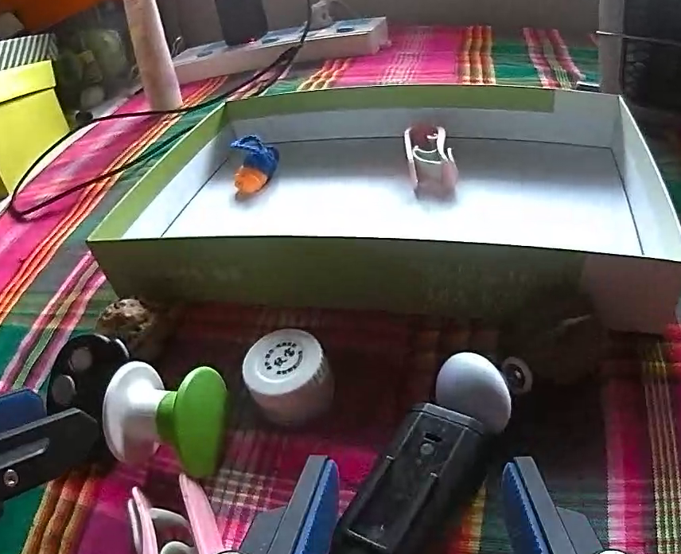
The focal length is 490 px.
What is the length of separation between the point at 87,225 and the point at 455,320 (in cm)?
25.4

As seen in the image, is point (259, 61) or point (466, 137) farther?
point (259, 61)

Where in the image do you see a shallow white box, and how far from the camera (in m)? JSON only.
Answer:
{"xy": [339, 275], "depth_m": 0.175}

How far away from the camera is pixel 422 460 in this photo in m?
0.115

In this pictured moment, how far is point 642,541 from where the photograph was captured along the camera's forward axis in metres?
0.100

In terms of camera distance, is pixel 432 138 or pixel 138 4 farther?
pixel 138 4

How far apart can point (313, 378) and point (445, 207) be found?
0.117 meters

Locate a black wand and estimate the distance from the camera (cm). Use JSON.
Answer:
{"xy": [410, 505], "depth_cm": 10.5}

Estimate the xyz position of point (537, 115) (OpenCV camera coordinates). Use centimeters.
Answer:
(10.6, -9.4, 24.9)

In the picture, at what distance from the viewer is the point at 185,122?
0.401 m

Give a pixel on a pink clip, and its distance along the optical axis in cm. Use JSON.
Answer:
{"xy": [432, 163], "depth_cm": 23.5}

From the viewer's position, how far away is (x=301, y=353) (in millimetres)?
153

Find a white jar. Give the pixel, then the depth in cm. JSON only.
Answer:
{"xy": [287, 370], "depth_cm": 14.9}

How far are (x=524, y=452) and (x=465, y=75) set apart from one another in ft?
1.080

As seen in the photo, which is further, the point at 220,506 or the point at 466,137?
the point at 466,137

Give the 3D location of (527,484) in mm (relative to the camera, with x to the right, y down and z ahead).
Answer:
(40, 45, 94)

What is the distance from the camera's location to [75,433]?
0.136 metres

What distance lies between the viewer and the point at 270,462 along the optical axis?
145mm

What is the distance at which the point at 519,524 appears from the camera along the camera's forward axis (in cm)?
8.8

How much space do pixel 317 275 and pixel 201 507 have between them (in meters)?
0.090

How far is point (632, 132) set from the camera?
0.661ft
